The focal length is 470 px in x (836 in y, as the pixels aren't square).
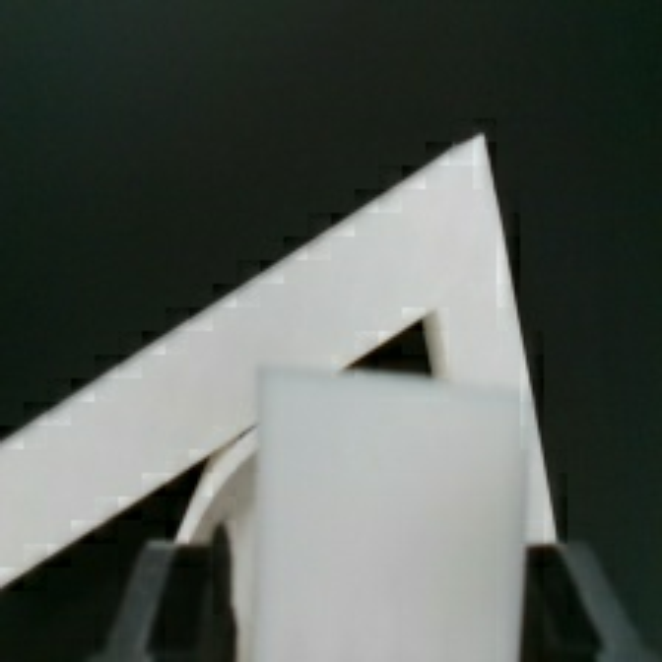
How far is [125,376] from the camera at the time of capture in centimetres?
12.2

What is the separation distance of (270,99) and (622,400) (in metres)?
0.129

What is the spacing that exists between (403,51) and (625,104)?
0.236ft

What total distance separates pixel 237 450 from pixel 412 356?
0.198 ft

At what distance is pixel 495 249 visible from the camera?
4.85 inches

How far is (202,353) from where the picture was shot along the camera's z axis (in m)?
0.122

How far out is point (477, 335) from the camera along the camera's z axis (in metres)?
0.125

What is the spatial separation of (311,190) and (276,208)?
12mm

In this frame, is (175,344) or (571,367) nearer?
(175,344)

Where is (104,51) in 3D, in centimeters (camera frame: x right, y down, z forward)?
(-7.1, -4.8, 14.5)

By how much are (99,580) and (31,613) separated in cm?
2.5

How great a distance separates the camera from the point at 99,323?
0.496ft

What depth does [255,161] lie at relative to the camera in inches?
5.84

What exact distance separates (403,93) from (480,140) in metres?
0.034

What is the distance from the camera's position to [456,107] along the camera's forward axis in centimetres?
14.8

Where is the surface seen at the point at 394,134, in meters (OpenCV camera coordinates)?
(0.019, -0.034, 0.149)

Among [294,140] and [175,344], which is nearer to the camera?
[175,344]

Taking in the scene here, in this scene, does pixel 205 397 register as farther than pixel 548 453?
No

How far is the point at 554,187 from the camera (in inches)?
5.96

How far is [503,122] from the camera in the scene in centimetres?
14.9

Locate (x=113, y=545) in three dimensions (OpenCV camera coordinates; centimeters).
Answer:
(-7.4, 4.1, 15.7)
